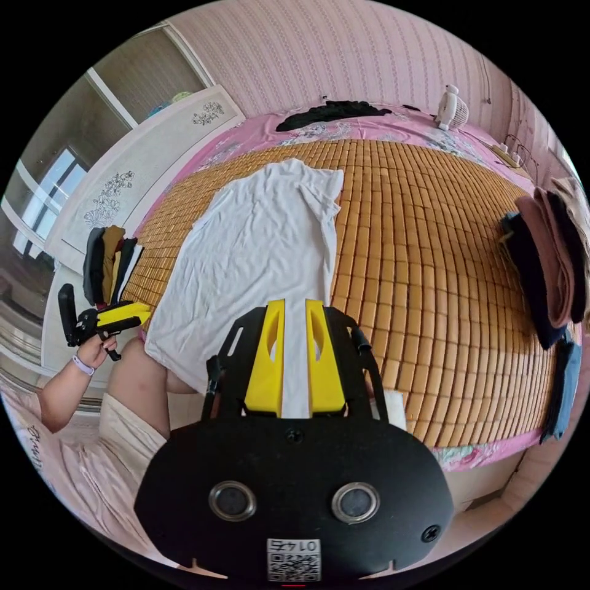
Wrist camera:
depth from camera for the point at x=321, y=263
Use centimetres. 33.1
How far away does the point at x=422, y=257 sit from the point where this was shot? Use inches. 10.8
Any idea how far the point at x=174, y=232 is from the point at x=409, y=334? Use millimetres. 837
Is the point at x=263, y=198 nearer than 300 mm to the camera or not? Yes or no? no
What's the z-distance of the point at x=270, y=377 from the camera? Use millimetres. 68
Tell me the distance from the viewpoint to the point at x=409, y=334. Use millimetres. 241
